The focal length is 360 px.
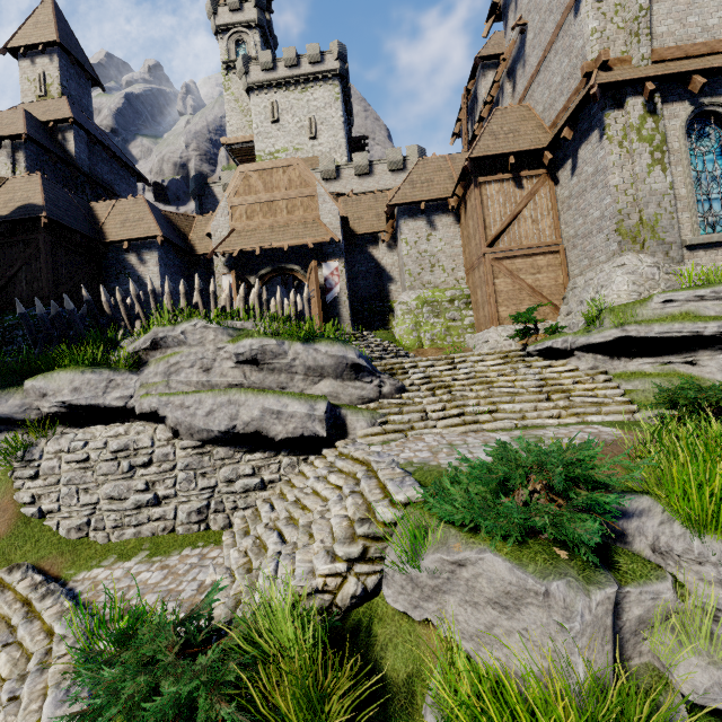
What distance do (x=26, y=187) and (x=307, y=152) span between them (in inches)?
1099

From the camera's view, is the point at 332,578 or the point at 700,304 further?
the point at 700,304

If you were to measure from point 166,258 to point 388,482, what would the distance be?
18.4m

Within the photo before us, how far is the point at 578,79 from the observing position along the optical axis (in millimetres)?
12172

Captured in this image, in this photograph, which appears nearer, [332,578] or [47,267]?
[332,578]

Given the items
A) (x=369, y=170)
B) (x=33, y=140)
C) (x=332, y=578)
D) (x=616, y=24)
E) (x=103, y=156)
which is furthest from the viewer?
(x=369, y=170)

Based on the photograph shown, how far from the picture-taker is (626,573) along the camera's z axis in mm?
3266

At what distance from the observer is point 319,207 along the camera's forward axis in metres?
17.6

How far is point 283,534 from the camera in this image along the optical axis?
6551 mm

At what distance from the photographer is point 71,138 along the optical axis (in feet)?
70.8

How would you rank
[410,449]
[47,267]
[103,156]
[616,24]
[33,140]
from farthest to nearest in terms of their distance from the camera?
[103,156] → [33,140] → [47,267] → [616,24] → [410,449]

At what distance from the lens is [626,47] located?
11.3 metres

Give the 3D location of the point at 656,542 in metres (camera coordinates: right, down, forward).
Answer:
(2.95, 1.81, 3.61)

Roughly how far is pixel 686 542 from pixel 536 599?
1679 millimetres

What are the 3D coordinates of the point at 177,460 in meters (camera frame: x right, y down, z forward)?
(-4.56, 2.48, 8.98)

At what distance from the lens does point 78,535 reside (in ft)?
28.0

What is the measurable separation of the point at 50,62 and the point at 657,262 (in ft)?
125

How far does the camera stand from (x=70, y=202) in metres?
17.7

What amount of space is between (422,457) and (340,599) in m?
2.88

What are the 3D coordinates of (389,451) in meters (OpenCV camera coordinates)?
(0.61, 1.91, 7.60)

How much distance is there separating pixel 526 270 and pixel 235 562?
1351 centimetres

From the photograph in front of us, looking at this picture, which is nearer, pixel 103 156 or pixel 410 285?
pixel 410 285

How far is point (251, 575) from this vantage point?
5.78 meters
